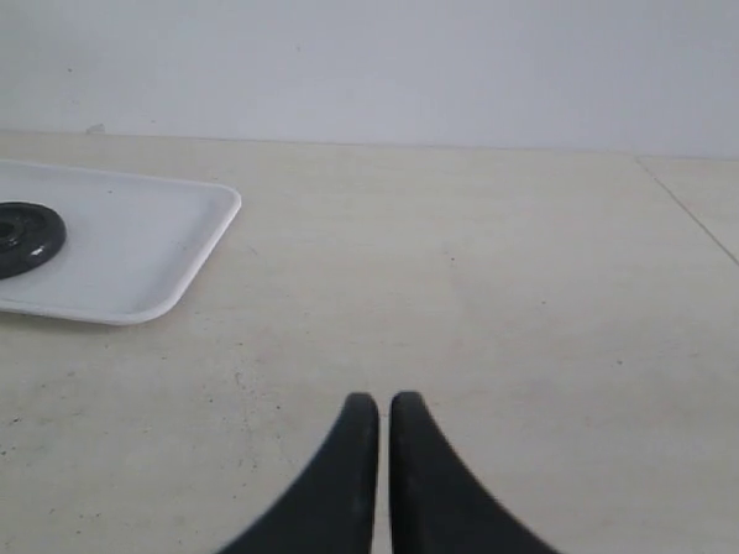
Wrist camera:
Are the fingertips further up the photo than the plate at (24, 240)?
No
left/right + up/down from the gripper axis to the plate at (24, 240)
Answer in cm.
Left 26.0 cm, down 6.2 cm
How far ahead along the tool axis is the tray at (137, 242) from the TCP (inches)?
Approx. 13.8 in
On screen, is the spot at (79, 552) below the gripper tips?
Yes
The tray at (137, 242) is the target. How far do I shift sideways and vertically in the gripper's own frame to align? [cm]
Left 19.3 cm, down 7.3 cm
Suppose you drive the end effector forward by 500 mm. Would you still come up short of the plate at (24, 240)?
No
